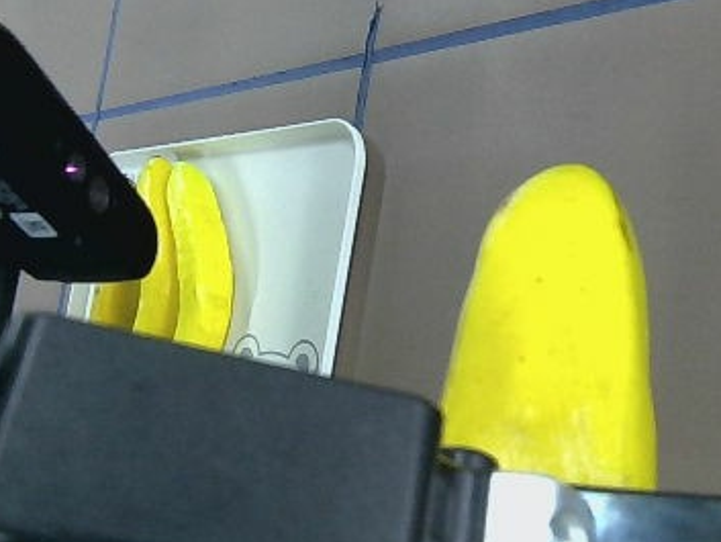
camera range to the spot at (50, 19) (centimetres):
110.8
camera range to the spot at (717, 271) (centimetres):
44.5
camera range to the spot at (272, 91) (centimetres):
75.3
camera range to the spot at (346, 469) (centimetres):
12.2
